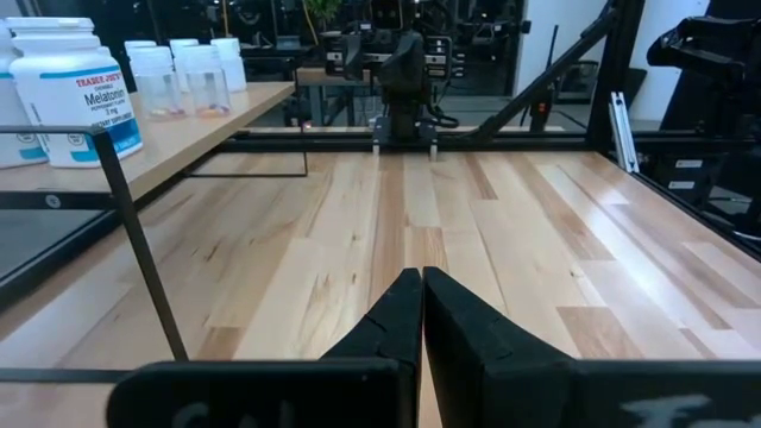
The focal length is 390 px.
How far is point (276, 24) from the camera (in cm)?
326.9
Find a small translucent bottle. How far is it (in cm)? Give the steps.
Location: (207, 83)
Edge pixels: (189, 85), (223, 77)
Apparent size = √((223 − 189)² + (85 − 77)²) = 35 px
Real size ≈ 3.2 cm
Depth = focal length × real size / apparent size = 390 × 3.2 / 35 = 35.7 cm
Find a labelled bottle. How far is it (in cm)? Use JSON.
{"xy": [21, 152], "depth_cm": 23.6}
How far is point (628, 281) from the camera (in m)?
0.373
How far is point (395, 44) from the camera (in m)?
0.533
